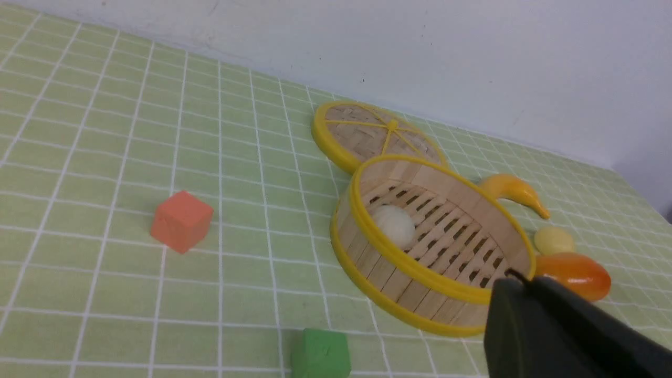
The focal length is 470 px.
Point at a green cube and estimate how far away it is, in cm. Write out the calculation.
Position in the image: (321, 355)
Endpoints: (292, 353), (348, 353)
Size in pixels = 348 − 292 = 56 px
True size ≈ 4.5 cm
Depth = focal length × true size / size in pixels = 470 × 4.5 / 56 = 37.8 cm
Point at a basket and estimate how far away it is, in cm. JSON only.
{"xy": [428, 281], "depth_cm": 43.5}
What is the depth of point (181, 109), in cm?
61.0
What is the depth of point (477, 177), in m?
0.811
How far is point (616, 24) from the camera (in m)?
0.869
